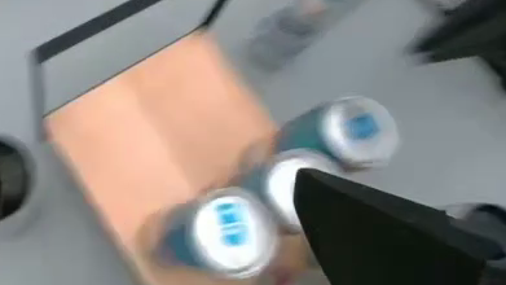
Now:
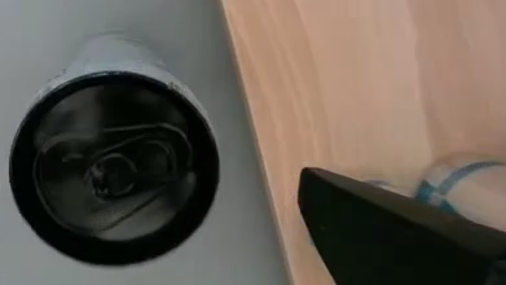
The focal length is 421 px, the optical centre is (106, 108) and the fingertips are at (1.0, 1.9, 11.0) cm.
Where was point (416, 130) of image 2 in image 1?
[167, 175]
